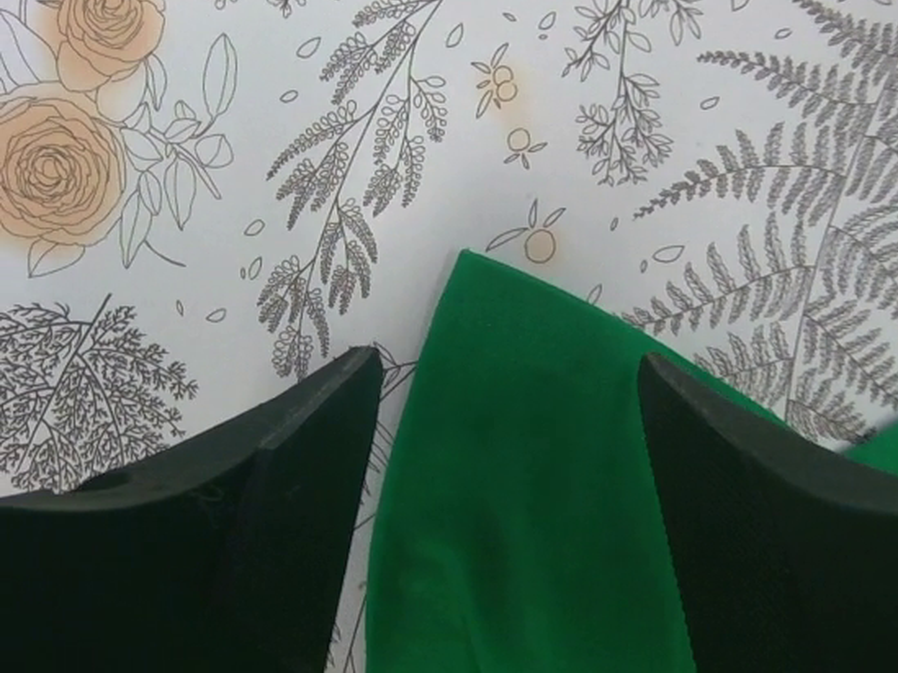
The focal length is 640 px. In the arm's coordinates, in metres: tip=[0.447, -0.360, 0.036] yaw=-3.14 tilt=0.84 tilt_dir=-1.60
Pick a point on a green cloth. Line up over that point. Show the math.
Green cloth: at (520, 549)
Spot straight below the gripper: (503, 352)
Offset right in the picture ~ 0.005 m
Offset up in the picture ~ -0.053 m
Picture right, in the arm's axes = (cos(yaw), sin(yaw)) = (cos(-3.14), sin(-3.14)) = (-1.000, -0.002)
Picture up, in the arm's axes = (-sin(yaw), cos(yaw)) = (0.002, -1.000)
Move = offset right * picture right + offset up * picture up = 0.005 * (-1.000, -0.002) + (-0.053) * (0.002, -1.000) = (-0.005, 0.053) m
Goal = tip + move = (0.447, -0.360) + (-0.005, 0.053) = (0.442, -0.307) m
Length of the move = sqrt((-0.005)**2 + 0.053**2) = 0.053 m
Lined up before the move (within 0.02 m)? 0.053 >= 0.02, so no
